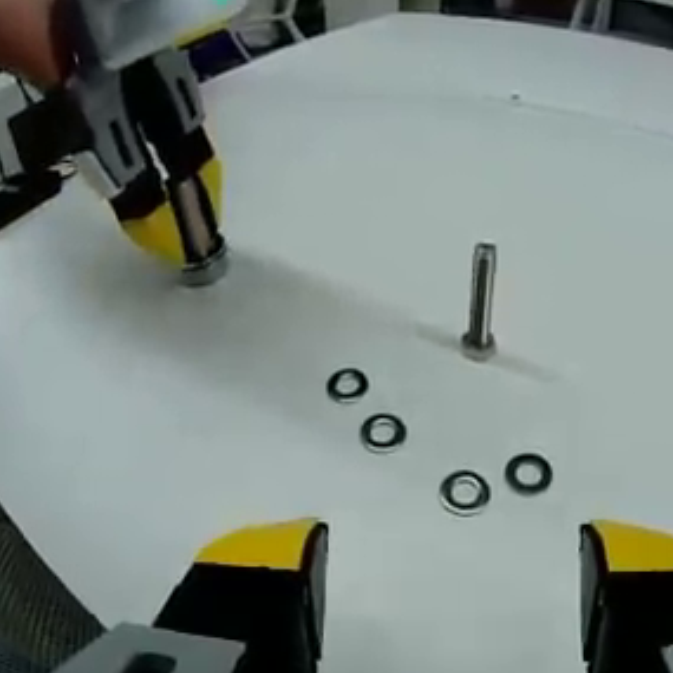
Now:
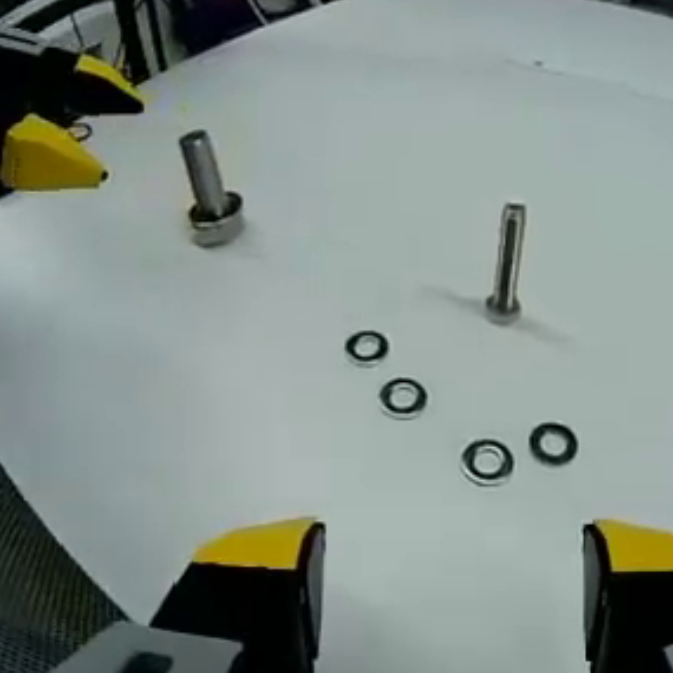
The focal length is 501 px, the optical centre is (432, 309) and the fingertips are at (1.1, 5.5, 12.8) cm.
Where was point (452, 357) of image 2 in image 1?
[430, 393]
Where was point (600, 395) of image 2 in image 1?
[578, 423]
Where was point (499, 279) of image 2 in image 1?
[473, 316]
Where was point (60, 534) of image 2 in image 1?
[54, 566]
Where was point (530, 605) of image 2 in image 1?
[513, 626]
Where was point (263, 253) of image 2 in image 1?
[248, 294]
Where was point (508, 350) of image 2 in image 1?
[485, 385]
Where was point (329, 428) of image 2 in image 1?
[310, 462]
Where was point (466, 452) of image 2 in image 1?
[443, 484]
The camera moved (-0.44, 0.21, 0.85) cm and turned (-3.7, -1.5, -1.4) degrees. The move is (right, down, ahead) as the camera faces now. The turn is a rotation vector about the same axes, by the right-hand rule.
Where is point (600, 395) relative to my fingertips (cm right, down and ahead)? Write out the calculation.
In image 1: (578, 423)
Lens distortion: too large to triangulate
Estimated depth ≈ 20.4 cm
Right of the camera ≈ 7.2 cm
Down from the camera ≈ 3.7 cm
From the fingertips = (right, down, depth) - fingertips = (7.2, 3.7, 20.4) - (1.1, 5.5, 12.8) = (6.1, -1.8, 7.6) cm
Between the fingers? no
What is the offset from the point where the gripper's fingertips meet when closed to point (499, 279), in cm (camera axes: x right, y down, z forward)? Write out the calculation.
In image 1: (473, 316)
Lens distortion: too large to triangulate
Estimated depth ≈ 22.4 cm
Right of the camera = (x - centre x) · depth / focal length = (499 - 432) · 22.4 / 501 = 3.0 cm
Down from the camera = (y - centre y) · depth / focal length = (279 - 309) · 22.4 / 501 = -1.3 cm
From the fingertips = (right, down, depth) - fingertips = (3.0, -1.3, 22.4) - (1.1, 5.5, 12.8) = (1.9, -6.8, 9.6) cm
Between the fingers? no
